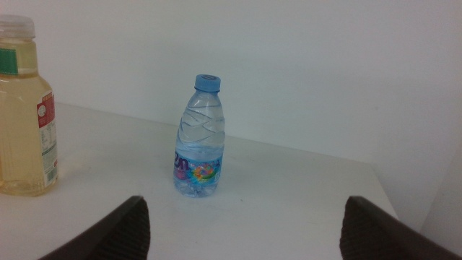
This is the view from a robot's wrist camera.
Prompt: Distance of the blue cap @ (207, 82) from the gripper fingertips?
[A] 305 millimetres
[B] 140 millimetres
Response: A

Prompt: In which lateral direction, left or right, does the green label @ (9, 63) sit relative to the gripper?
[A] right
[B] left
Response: B

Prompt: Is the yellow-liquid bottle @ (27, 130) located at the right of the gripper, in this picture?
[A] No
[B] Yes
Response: A

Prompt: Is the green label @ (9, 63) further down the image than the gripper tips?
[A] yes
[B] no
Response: B

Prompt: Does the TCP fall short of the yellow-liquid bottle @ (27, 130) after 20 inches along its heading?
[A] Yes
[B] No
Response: B

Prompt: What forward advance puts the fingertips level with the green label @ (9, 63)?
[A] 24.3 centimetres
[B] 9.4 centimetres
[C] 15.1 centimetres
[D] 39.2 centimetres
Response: A

